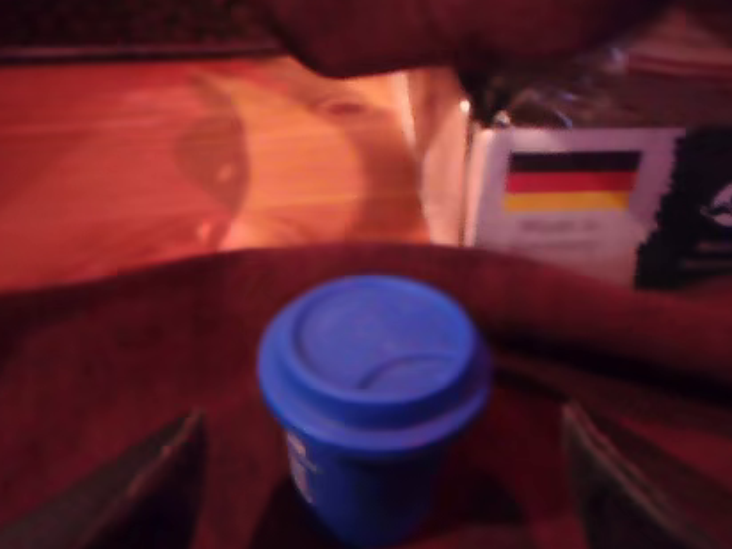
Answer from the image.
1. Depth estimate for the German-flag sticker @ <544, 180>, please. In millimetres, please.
approximately 163 mm
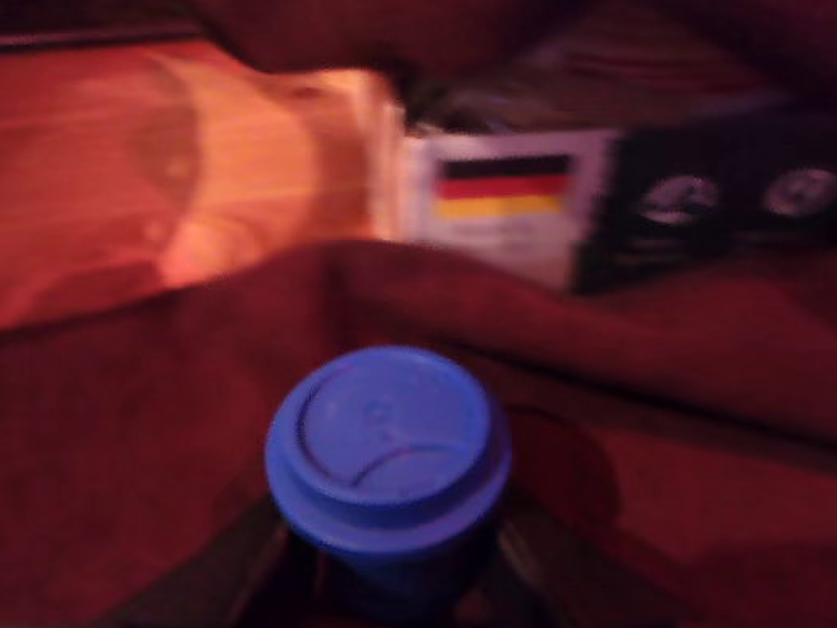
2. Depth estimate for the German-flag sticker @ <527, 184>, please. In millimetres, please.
approximately 143 mm
